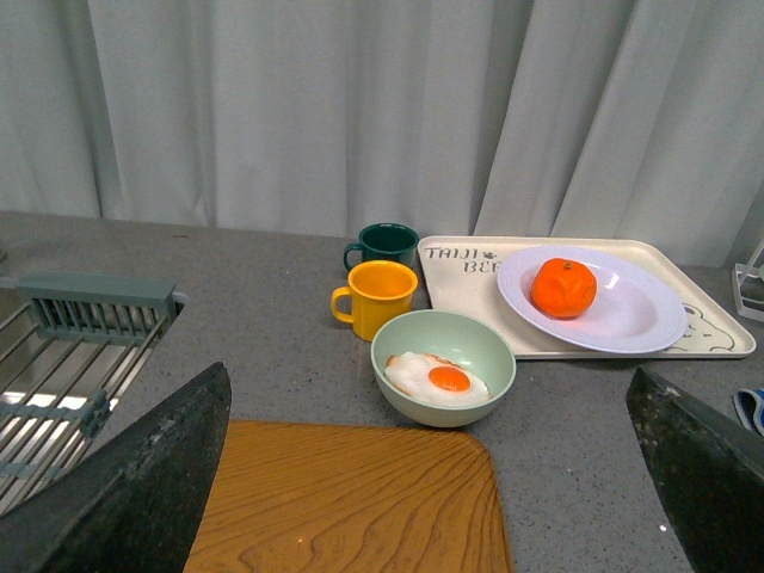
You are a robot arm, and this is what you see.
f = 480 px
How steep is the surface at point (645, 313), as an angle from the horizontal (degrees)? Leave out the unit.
33
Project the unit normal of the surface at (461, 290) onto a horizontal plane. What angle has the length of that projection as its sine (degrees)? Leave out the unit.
2
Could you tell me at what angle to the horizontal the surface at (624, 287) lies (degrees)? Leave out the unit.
33
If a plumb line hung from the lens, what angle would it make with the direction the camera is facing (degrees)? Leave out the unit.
58
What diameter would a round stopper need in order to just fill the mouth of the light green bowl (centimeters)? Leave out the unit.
12.7
